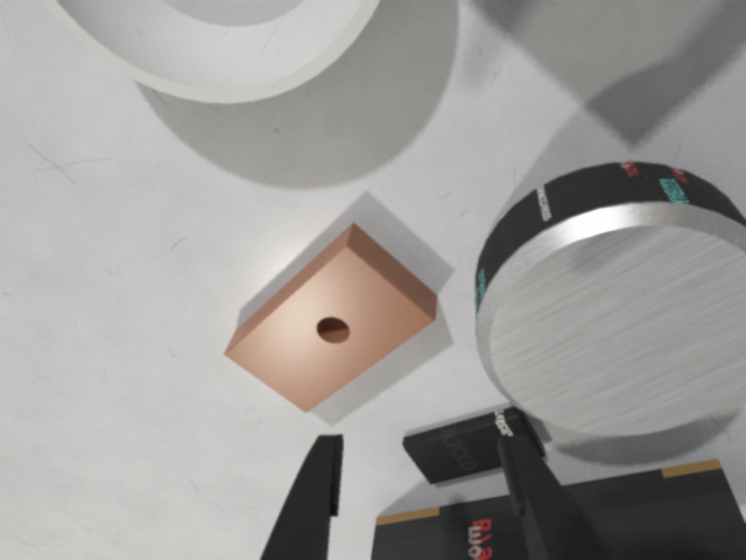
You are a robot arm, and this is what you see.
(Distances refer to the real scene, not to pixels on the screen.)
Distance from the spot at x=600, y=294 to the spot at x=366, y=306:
7 cm
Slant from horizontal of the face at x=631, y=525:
90°
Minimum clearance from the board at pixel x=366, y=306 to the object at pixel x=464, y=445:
4 cm
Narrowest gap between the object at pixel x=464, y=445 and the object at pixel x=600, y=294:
2 cm
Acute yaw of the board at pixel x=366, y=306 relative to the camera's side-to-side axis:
47°
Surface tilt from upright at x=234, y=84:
9°
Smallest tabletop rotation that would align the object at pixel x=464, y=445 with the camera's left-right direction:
30°
